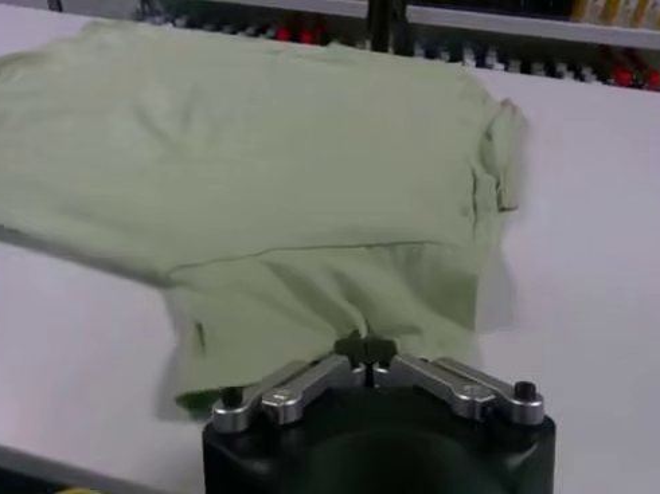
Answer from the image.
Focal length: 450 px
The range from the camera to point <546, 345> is 11.2in.
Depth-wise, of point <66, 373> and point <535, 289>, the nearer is point <66, 373>.
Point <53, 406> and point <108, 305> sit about 2.9in from each other.
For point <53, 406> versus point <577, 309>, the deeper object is point <577, 309>.
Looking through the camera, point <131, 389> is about 10.4in away.
